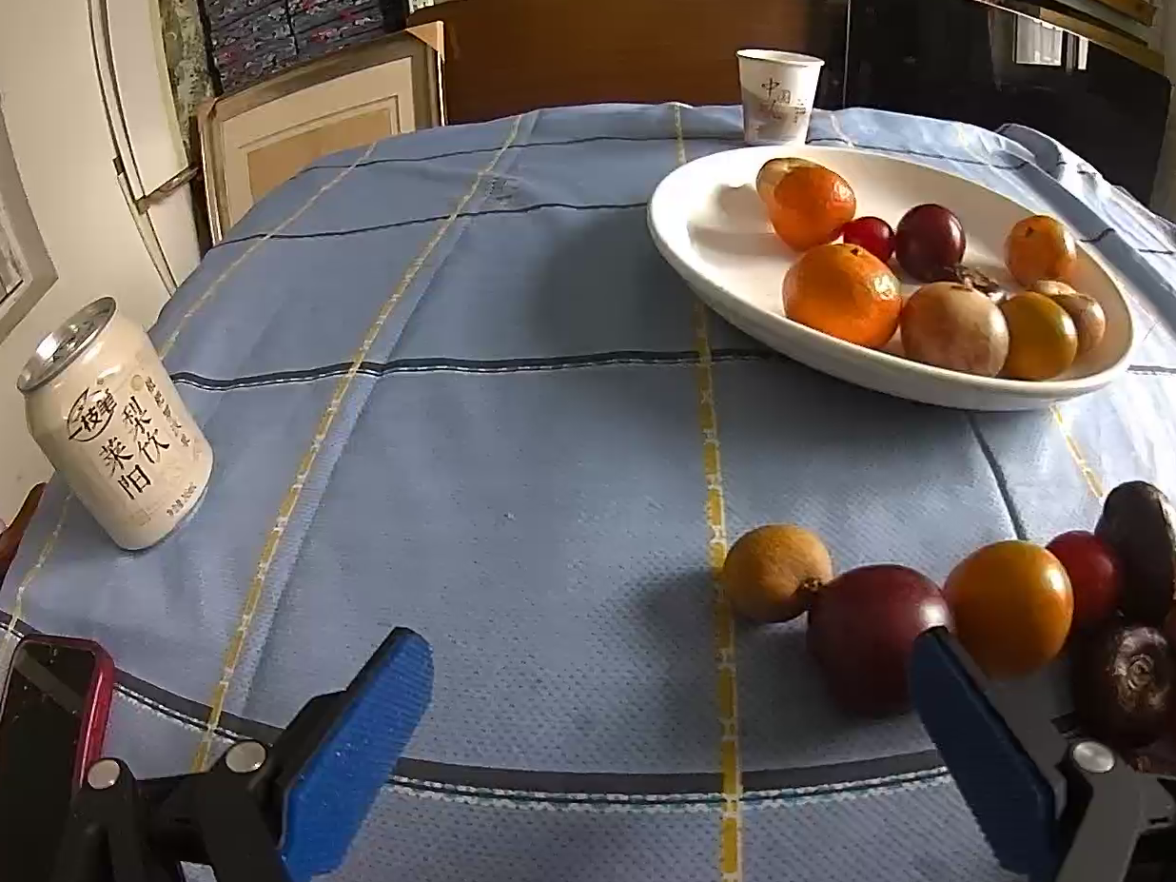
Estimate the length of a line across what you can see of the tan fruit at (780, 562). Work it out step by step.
Real span ~ 2.9 cm
Edge pixels: (740, 614), (806, 530)
Span in the image = sqrt((806 - 740)**2 + (614 - 530)**2) = 107 px
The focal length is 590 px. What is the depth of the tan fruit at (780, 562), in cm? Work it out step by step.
Distance = focal length * real span / span in the image = 590 * 2.9 / 107 = 16.0 cm
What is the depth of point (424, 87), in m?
0.96
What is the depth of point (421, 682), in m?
0.10
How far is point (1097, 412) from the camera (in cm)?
22.3
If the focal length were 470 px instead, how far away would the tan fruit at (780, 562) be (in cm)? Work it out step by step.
Distance = focal length * real span / span in the image = 470 * 2.9 / 107 = 12.7 cm
